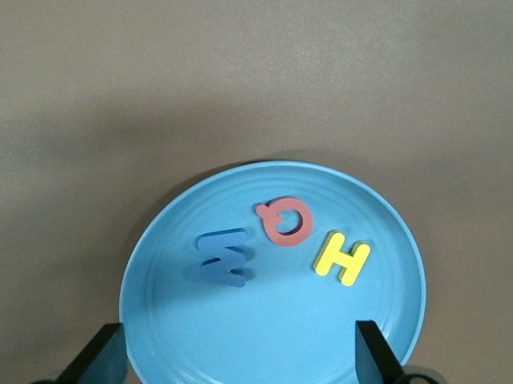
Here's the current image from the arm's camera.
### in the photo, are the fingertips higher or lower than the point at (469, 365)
higher

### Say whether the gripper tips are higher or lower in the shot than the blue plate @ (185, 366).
higher

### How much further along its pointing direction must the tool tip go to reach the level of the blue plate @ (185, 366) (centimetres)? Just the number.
9.4

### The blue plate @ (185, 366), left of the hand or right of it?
left

